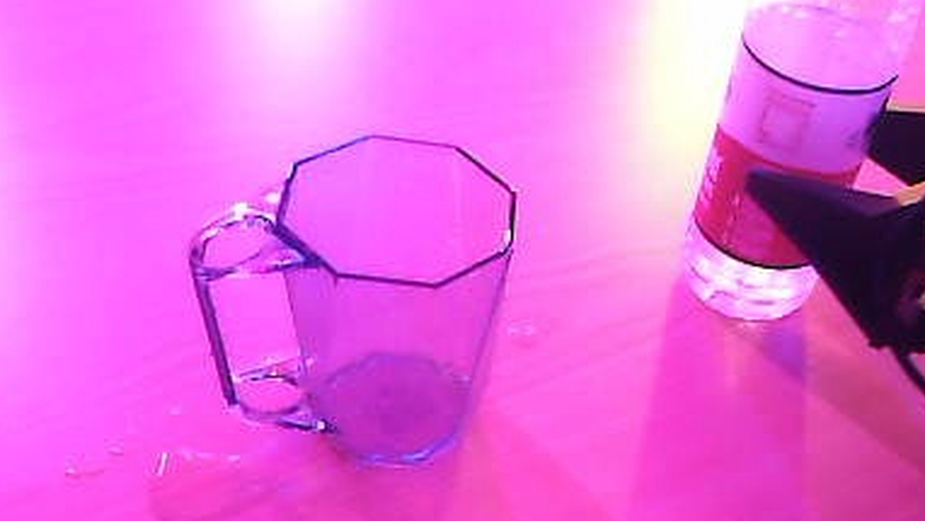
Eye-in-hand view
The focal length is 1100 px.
Q: Starting your eye at the bottle at pixel (834, 23) in the image and moving it to the mug, does your gaze move right or left?
A: left
Q: If I drag the bottle at pixel (834, 23) straight away from the mug, which way does it move in the image, right or left?
A: right
